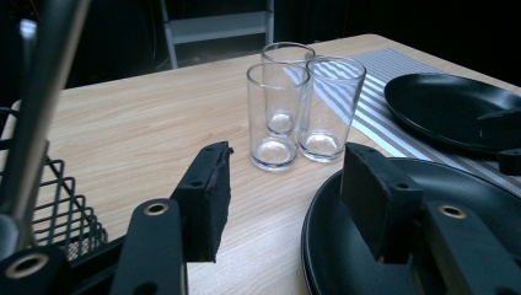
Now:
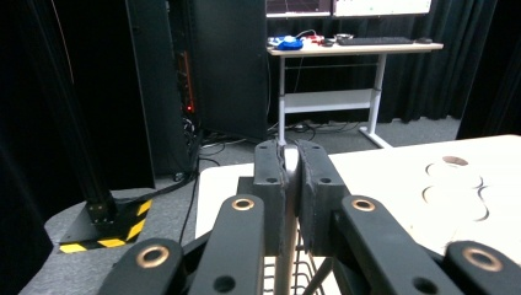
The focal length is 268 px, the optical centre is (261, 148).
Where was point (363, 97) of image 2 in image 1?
[257, 21]
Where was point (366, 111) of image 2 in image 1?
[263, 36]
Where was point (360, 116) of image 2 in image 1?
[259, 44]
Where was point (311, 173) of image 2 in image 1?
moved
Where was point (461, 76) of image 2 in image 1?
out of view
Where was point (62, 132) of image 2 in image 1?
out of view
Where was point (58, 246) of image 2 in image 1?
out of view
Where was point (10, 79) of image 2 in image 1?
out of view
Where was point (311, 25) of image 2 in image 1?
out of view
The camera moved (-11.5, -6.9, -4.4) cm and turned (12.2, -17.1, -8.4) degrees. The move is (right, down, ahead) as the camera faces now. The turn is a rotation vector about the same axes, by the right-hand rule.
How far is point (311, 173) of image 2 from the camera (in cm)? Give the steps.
Same point in image 1: it moved, so can't triangulate
Estimated depth ≈ 8.4 cm
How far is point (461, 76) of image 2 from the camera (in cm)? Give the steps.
Same point in image 1: out of view, so can't triangulate
Estimated depth ≈ 231.1 cm
